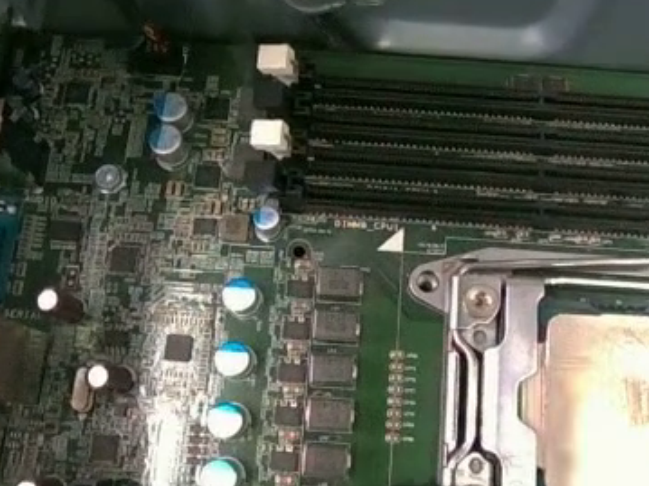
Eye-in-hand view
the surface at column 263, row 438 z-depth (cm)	16.8
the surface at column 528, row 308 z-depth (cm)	16.7
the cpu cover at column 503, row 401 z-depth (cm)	16.2
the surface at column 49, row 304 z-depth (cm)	16.7
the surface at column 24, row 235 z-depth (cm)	18.4
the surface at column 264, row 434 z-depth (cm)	16.9
